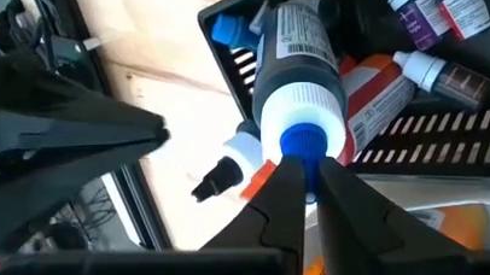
If you kept only the pixel columns with index above width / 2, would the part of the black basket located at (447,144) still be visible? Answer: Yes.
If the dark bottle located at (442,77) were slid sideways to the nearer side edge of the photo, which edge would it reach, right or left? Answer: Right.
